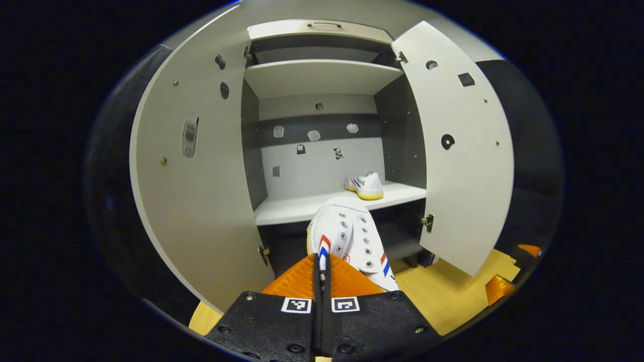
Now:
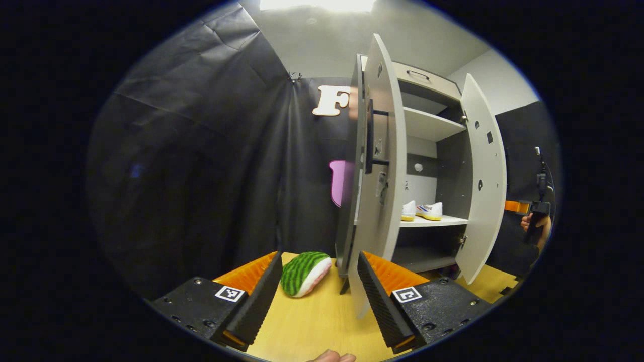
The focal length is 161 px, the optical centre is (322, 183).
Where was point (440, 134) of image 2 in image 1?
[374, 84]
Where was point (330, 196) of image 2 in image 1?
hidden
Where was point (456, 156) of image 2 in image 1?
[400, 106]
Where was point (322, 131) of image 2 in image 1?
hidden
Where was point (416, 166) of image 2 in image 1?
[349, 126]
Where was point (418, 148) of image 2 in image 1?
[347, 106]
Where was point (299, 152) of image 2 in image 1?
hidden
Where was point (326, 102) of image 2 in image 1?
hidden
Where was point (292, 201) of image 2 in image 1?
hidden
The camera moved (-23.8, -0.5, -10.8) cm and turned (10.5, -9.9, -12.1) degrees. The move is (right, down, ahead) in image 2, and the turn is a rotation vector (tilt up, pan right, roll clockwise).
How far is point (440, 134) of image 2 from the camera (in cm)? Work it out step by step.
Same point in image 1: (374, 84)
Lens distortion: too large to triangulate
Depth ≈ 63.0 cm
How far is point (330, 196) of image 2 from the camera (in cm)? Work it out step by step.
Same point in image 1: hidden, so can't triangulate
Depth ≈ 98.3 cm
